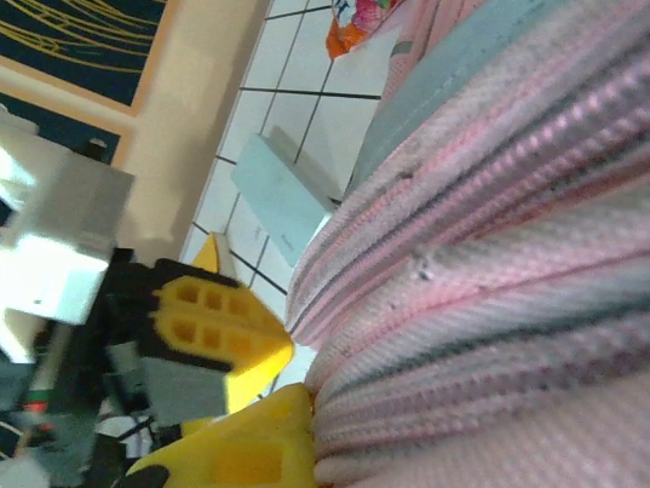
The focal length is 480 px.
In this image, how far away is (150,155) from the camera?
70.4 centimetres

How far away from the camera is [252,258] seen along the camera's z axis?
53.2cm

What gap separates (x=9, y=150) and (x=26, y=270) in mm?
41

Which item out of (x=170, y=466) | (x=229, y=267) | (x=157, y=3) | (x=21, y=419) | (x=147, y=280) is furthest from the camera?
(x=157, y=3)

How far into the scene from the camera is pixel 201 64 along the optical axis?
27.73 inches

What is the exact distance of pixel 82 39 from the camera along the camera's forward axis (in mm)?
615

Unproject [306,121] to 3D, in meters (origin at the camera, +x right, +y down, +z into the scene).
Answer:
(-0.019, -0.130, 0.509)

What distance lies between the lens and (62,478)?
0.593 ft

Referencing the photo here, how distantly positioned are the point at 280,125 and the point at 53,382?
0.433 metres

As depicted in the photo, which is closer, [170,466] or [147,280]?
[170,466]

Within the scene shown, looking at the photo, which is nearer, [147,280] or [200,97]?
[147,280]

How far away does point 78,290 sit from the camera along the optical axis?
5.73 inches

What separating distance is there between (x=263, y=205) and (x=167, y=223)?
28.9 centimetres

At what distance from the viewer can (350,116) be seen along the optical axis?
0.452 m

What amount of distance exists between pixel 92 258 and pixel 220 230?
1.552 ft

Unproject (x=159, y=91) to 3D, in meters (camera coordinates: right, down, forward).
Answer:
(-0.241, -0.222, 0.685)

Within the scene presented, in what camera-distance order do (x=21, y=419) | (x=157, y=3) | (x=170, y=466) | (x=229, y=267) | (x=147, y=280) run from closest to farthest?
(x=170, y=466) < (x=21, y=419) < (x=147, y=280) < (x=229, y=267) < (x=157, y=3)

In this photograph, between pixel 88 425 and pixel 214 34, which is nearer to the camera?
pixel 88 425

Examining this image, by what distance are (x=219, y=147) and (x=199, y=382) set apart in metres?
0.526

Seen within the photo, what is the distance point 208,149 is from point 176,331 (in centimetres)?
58.9

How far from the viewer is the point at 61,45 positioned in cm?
60.4

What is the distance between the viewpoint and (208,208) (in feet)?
2.132

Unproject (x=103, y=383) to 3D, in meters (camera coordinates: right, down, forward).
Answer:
(-0.085, 0.054, 0.182)
